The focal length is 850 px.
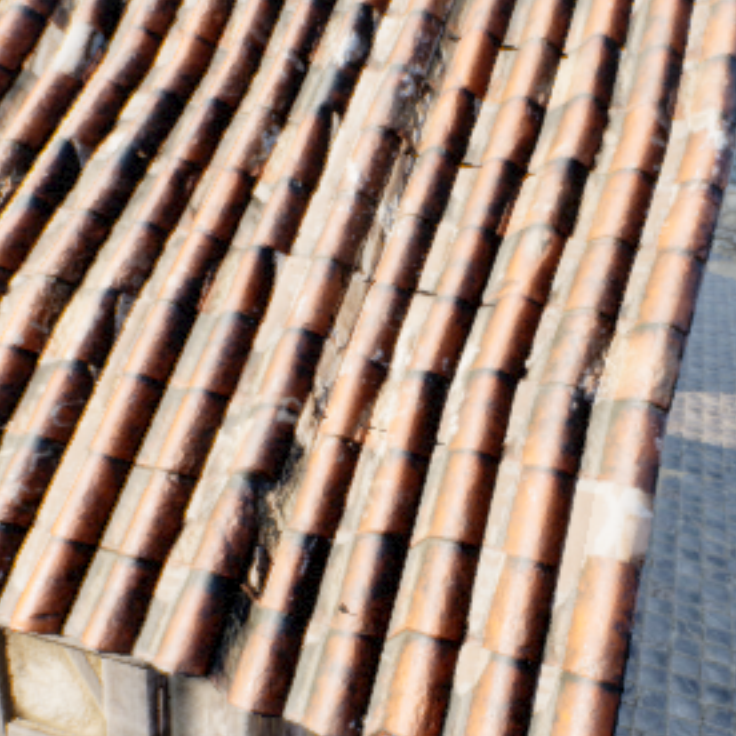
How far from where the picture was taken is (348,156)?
2.55m

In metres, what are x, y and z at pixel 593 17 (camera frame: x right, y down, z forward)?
(0.68, -1.03, 2.58)

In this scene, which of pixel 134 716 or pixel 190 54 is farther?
pixel 190 54

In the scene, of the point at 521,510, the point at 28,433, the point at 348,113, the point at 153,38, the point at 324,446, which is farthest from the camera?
the point at 153,38

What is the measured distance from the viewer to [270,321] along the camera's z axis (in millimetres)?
2350

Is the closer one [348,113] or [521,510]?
[521,510]

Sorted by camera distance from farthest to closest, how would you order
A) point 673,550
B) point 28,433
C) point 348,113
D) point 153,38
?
point 673,550 > point 153,38 > point 348,113 > point 28,433

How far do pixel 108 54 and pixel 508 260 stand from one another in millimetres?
1503

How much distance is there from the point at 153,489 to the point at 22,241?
90 cm

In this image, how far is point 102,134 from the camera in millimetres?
2738

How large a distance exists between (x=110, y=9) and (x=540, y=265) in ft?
5.56

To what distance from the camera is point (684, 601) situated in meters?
7.25

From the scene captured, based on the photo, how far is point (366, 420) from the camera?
2190mm

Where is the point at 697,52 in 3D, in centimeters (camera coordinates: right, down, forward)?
(98, -92, 249)

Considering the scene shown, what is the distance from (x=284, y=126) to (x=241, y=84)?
0.20m

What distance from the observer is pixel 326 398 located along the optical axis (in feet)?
7.37

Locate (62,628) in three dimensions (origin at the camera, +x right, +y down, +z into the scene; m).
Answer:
(-0.71, 0.62, 2.08)

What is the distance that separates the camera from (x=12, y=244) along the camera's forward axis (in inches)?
101

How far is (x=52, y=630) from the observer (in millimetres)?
2064

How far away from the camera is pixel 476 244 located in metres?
2.31

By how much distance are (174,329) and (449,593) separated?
1.03m

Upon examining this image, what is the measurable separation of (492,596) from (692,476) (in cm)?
849

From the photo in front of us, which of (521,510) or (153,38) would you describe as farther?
(153,38)
